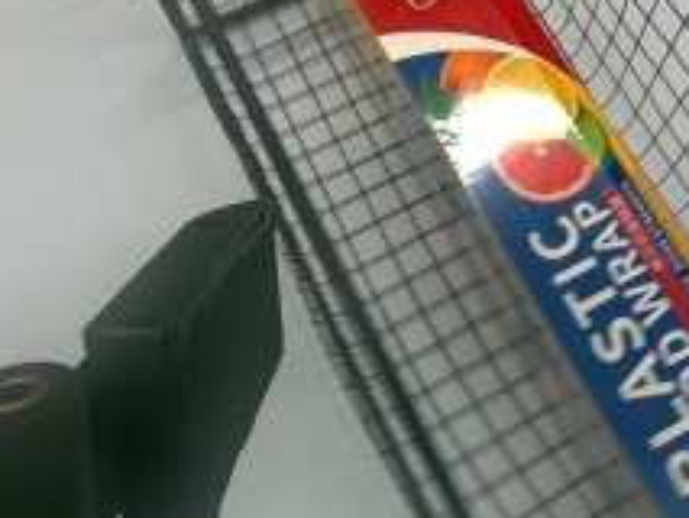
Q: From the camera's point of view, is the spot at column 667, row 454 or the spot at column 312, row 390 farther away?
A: The spot at column 312, row 390 is farther.
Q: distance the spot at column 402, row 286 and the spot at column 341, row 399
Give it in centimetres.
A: Estimated: 4.6 centimeters.
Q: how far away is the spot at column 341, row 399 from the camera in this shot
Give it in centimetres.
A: 25.1 centimeters from the camera.
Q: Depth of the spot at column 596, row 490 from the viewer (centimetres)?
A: Roughly 22.8 centimeters from the viewpoint.
